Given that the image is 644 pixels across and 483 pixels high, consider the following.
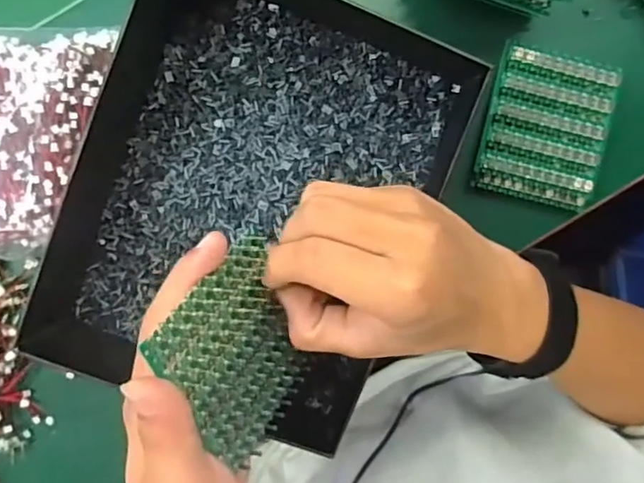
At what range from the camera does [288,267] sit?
9.06 inches

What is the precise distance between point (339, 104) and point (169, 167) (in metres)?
0.108

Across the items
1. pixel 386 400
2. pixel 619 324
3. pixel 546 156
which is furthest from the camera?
pixel 386 400

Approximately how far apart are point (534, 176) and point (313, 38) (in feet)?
0.551

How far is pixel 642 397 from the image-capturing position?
1.053 feet

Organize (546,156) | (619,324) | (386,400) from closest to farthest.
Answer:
(619,324) → (546,156) → (386,400)

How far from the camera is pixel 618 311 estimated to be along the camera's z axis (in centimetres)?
31.5

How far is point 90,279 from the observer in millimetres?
356

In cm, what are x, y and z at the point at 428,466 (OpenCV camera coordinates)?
(7.0, 14.8, 36.3)

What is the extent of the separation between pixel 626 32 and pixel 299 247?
295mm

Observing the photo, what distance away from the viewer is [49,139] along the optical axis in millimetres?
340

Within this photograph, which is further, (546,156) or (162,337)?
(546,156)

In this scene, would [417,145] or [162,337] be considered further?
[417,145]

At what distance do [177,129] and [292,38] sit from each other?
87 mm

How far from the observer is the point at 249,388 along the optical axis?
26.6cm

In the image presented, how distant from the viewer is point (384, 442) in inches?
17.27

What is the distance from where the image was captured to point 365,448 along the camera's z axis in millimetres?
446

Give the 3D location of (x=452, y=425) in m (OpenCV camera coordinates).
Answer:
(0.093, 0.130, 0.388)

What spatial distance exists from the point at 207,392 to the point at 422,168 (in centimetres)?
18.2

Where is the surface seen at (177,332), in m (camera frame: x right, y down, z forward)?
(-0.057, 0.036, 0.228)

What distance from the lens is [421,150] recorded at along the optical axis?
338 mm

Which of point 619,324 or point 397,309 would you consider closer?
point 397,309

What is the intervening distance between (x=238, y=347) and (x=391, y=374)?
0.311 metres
